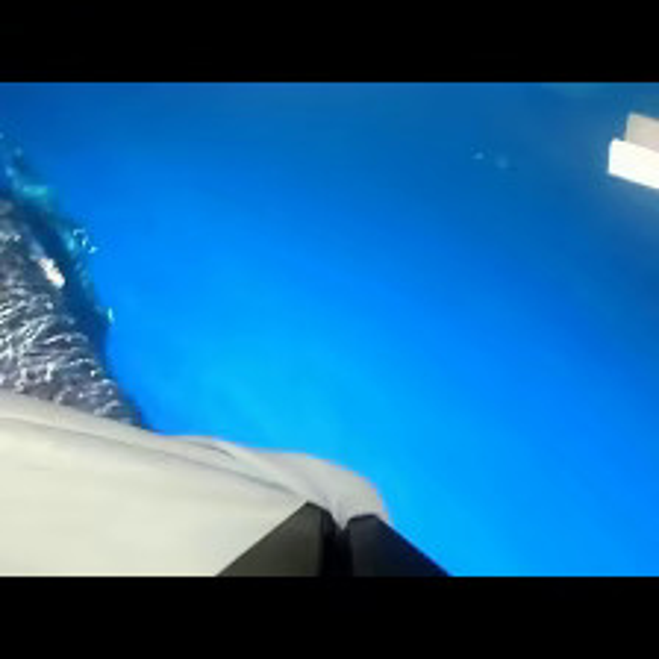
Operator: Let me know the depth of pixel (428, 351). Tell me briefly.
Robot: The depth is 30 cm.
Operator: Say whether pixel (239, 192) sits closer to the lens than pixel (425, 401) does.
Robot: No.
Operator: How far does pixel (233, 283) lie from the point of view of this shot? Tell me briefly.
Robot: Roughly 34 cm from the viewpoint.
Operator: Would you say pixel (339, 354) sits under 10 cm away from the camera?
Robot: No.
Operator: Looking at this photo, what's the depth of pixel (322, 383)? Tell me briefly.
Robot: Somewhere near 32 cm.
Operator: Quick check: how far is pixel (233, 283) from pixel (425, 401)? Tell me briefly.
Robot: Just about 11 cm.
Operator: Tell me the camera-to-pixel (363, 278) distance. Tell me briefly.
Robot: I'd estimate 32 cm.
